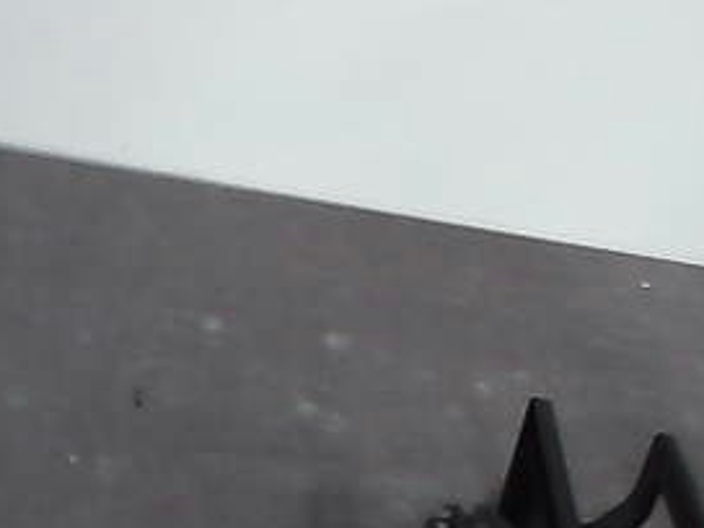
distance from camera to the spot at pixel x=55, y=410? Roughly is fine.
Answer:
21 inches.
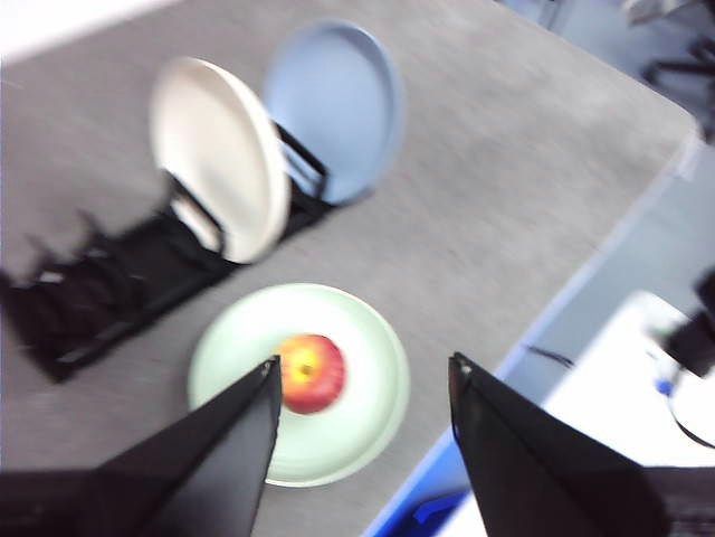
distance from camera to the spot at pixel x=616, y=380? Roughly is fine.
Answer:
22 inches.
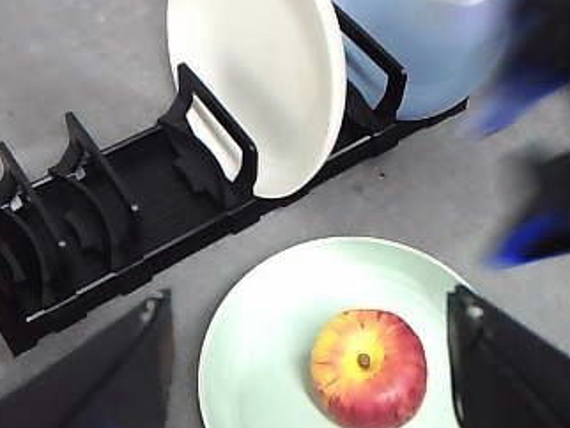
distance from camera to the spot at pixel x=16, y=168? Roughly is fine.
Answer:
22 inches.
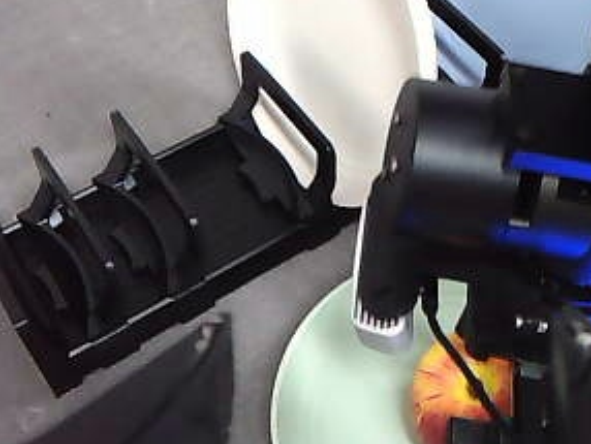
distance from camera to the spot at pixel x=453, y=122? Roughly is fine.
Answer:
13 inches.
